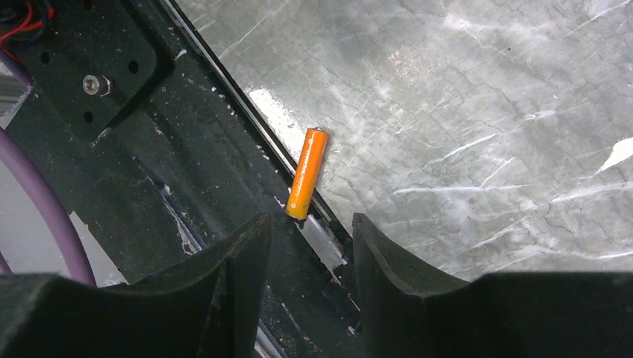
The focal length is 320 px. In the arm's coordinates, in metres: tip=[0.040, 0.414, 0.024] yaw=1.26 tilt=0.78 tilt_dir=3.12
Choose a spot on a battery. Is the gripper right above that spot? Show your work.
Battery: pixel (308, 167)
Where the gripper would land: (317, 211)
Gap right in the image ≈ -0.002 m
Gap up in the image ≈ 0.022 m
Image right, in the arm's axes = (cos(yaw), sin(yaw)) = (cos(1.26), sin(1.26)) = (0.306, 0.952)
Image up, in the arm's axes = (-sin(yaw), cos(yaw)) = (-0.952, 0.306)
Move = gap right * image right + gap up * image up = -0.002 * (0.306, 0.952) + 0.022 * (-0.952, 0.306) = (-0.022, 0.005) m
Goal = tip + move = (0.040, 0.414) + (-0.022, 0.005) = (0.018, 0.419) m
Distance to move = sqrt((-0.022)^2 + 0.005^2) = 0.023 m
Lined up (within 0.02 m)? 0.023 >= 0.02, so no
